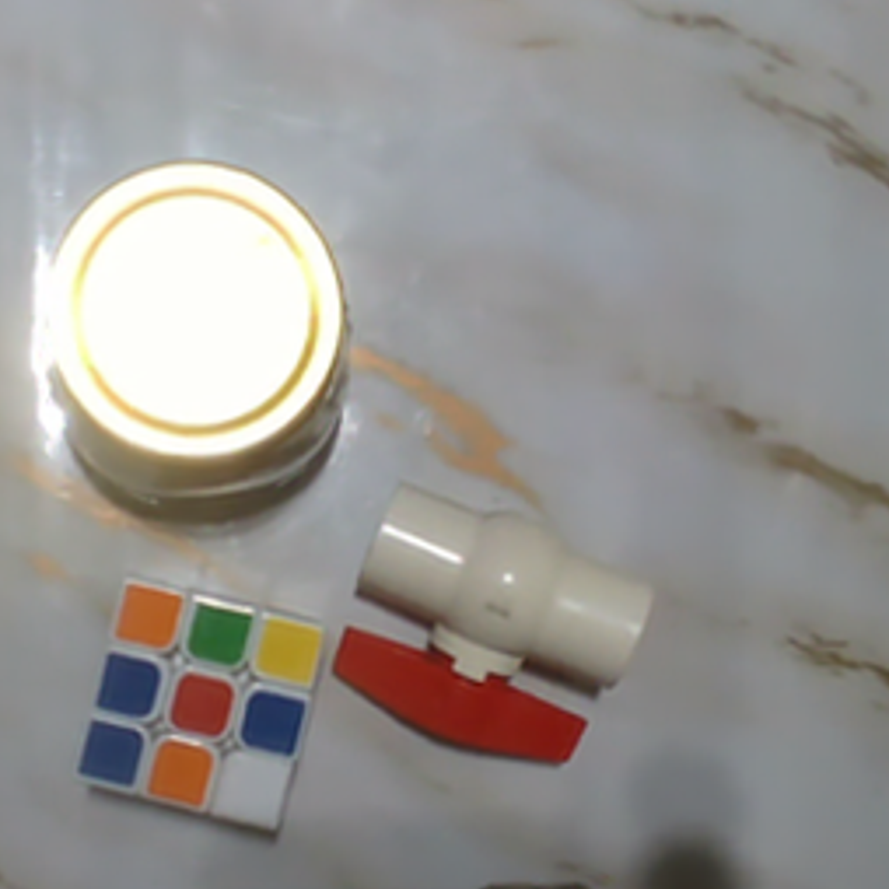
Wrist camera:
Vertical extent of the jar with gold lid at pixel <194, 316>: 9.1 cm.
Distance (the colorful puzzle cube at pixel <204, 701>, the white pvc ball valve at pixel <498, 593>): 8.6 cm.
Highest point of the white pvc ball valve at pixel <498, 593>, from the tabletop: 3.6 cm.
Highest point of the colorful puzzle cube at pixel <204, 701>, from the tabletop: 5.6 cm.
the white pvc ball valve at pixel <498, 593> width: 4.7 cm.
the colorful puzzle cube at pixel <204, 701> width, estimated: 5.5 cm.
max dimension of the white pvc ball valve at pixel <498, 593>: 7.6 cm.
